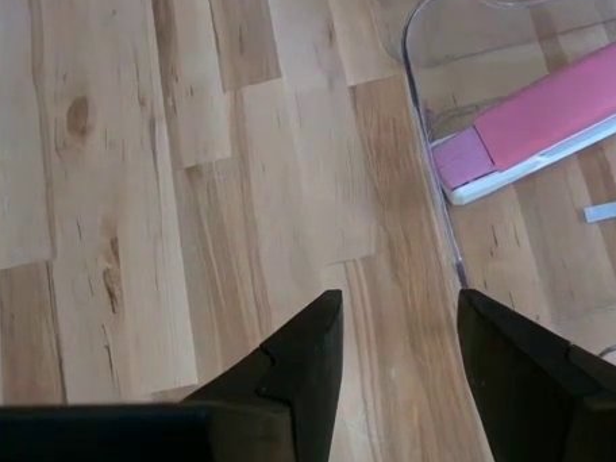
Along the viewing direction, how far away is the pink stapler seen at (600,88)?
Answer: Approx. 19.8 centimeters.
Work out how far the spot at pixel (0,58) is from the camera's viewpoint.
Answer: Approx. 36.7 centimeters.
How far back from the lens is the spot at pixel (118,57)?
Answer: Approx. 34.7 centimeters.
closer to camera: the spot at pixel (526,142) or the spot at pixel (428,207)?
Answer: The spot at pixel (526,142).
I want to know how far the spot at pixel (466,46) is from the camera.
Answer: Approx. 29.2 centimeters.
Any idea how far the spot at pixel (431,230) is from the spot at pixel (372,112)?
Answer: Approx. 9.1 centimeters.
